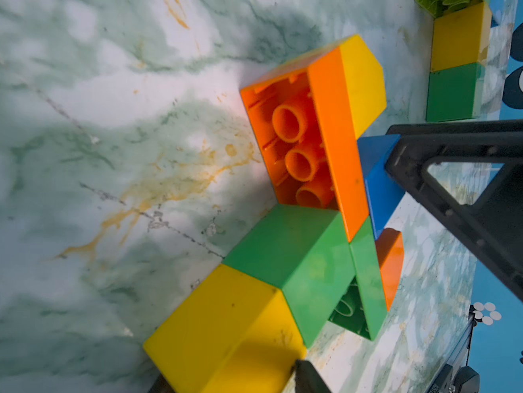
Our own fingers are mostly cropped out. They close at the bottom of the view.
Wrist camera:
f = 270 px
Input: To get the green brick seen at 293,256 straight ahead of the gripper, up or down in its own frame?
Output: up
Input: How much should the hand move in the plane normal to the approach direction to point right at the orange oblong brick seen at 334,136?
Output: 3.5cm right; 7.1cm up
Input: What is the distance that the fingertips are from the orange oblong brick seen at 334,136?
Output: 8.6cm
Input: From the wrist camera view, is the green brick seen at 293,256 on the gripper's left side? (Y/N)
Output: N
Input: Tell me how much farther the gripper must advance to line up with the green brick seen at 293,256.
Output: 1.6cm
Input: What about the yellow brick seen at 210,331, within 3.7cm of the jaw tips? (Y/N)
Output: Y
